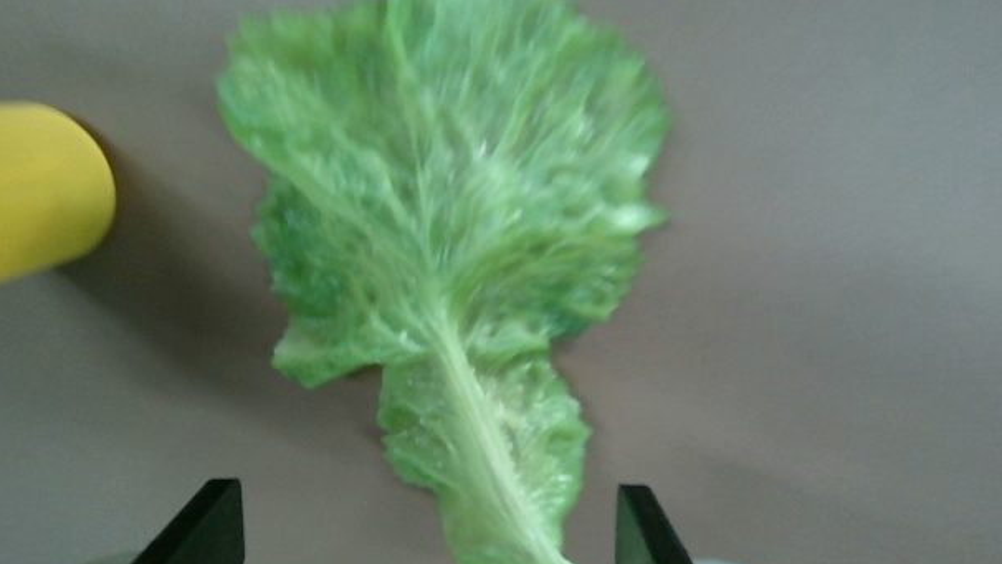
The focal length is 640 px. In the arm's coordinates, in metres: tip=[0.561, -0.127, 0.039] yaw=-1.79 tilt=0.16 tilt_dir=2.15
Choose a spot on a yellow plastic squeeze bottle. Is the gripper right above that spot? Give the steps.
Yellow plastic squeeze bottle: pixel (30, 192)
Where the gripper would land: (441, 475)
Offset right in the picture ~ -0.105 m
Offset up in the picture ~ 0.077 m
Picture right, in the arm's axes = (cos(yaw), sin(yaw)) = (cos(-1.79), sin(-1.79)) = (-0.217, -0.976)
Picture up, in the arm's axes = (-sin(yaw), cos(yaw)) = (0.976, -0.217)
Move = offset right * picture right + offset up * picture up = -0.105 * (-0.217, -0.976) + 0.077 * (0.976, -0.217) = (0.098, 0.086) m
Goal = tip + move = (0.561, -0.127) + (0.098, 0.086) = (0.659, -0.041) m
Distance to move = sqrt(0.098**2 + 0.086**2) = 0.130 m
Lined up (within 0.02 m)? 0.130 >= 0.02, so no
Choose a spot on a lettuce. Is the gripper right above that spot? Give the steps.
Lettuce: pixel (457, 138)
Where the gripper would land: (441, 475)
Offset right in the picture ~ 0.005 m
Offset up in the picture ~ 0.090 m
Picture right, in the arm's axes = (cos(yaw), sin(yaw)) = (cos(-1.79), sin(-1.79)) = (-0.217, -0.976)
Picture up, in the arm's axes = (-sin(yaw), cos(yaw)) = (0.976, -0.217)
Move = offset right * picture right + offset up * picture up = 0.005 * (-0.217, -0.976) + 0.090 * (0.976, -0.217) = (0.087, -0.024) m
Goal = tip + move = (0.561, -0.127) + (0.087, -0.024) = (0.648, -0.151) m
Distance to move = sqrt(0.087**2 + (-0.024)**2) = 0.090 m
Lined up (within 0.02 m)? 0.090 >= 0.02, so no
